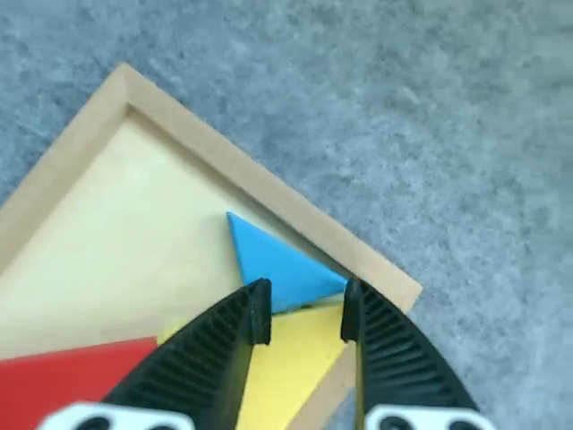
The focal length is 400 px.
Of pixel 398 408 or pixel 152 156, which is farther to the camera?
pixel 152 156

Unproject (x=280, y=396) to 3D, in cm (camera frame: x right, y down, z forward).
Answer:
(-0.6, 5.8, 12.9)

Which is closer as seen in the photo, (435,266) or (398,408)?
(398,408)

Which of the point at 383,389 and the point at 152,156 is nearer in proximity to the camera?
the point at 383,389

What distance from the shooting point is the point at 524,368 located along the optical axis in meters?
0.145

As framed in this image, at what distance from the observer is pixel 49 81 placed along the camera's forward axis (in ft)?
0.451

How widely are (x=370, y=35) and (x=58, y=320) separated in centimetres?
14.4

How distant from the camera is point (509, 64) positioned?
0.493 feet

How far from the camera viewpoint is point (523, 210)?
0.148m

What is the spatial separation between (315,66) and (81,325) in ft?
0.388

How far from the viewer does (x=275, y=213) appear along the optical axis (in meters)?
0.135

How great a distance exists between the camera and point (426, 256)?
14.4cm

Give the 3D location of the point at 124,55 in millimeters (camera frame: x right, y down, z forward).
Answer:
(-60, -55, 140)

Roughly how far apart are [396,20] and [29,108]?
13.1 centimetres

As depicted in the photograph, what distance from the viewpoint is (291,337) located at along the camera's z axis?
13.0cm

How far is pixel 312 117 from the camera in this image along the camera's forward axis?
0.472 ft

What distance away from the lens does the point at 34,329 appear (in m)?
0.130

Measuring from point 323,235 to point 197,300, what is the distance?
0.047m

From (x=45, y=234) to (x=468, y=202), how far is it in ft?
0.476

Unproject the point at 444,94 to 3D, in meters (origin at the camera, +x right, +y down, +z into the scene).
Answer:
(0.053, -0.044, 0.148)

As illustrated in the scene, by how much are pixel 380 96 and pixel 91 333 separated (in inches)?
5.02
